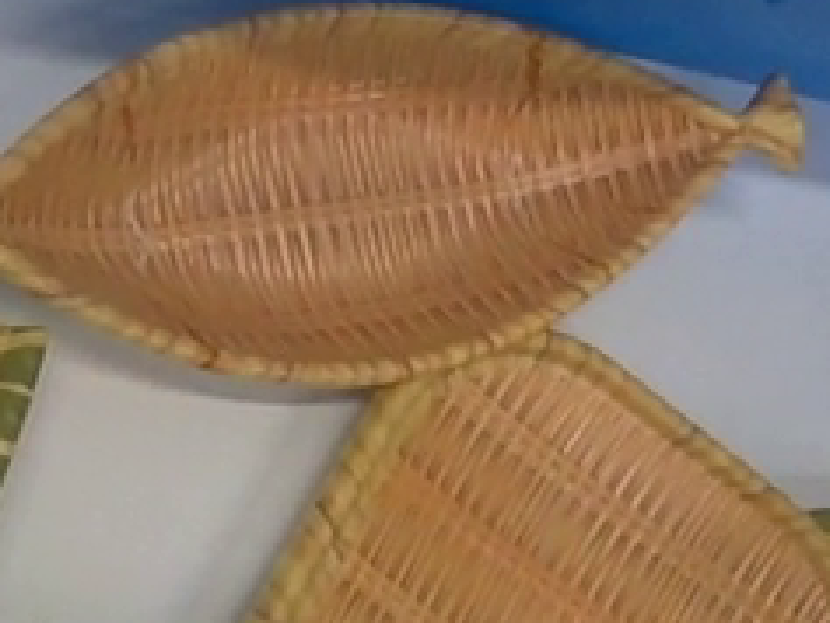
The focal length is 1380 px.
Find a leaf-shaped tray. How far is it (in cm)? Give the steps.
Location: (320, 194)
Endpoints: (341, 8), (341, 383)
Size in pixels = 383 - 8 = 375 px
Physical size: about 10.8 cm
Depth = focal length * physical size / size in pixels = 1380 * 10.8 / 375 = 39.7 cm
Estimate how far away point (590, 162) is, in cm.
43.4
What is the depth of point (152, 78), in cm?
35.9
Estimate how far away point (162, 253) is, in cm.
38.1
